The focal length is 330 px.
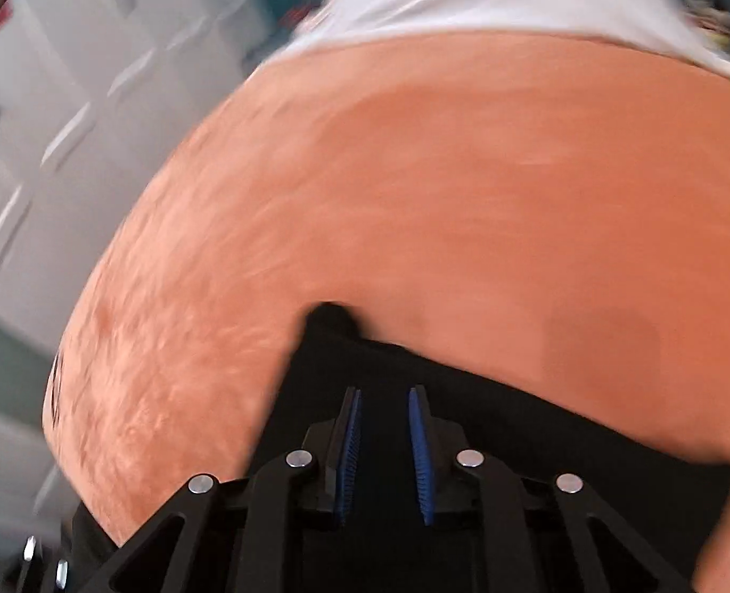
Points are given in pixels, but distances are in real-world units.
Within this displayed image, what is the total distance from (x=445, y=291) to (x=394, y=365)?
0.216 ft

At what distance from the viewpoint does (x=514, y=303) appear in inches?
7.99

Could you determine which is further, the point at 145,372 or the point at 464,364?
the point at 145,372

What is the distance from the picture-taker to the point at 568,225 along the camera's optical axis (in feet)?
0.714

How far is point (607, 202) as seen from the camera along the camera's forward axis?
0.216m

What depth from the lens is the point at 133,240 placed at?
441 millimetres

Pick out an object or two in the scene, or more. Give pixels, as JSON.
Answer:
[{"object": "black pants", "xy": [521, 434]}]

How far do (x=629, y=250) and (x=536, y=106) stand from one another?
0.233m

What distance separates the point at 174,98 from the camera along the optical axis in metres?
1.047

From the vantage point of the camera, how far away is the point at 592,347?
0.553ft

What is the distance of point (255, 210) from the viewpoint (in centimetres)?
34.9

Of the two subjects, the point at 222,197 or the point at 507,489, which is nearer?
the point at 507,489

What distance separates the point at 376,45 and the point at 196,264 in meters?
0.638

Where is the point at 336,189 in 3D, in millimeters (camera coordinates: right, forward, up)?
(-30, 324, 109)

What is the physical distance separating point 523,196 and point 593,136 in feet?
0.477

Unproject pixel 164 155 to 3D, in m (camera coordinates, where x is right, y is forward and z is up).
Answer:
(-0.829, 1.083, 0.588)

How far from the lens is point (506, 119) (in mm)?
311

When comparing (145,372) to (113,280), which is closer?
(145,372)
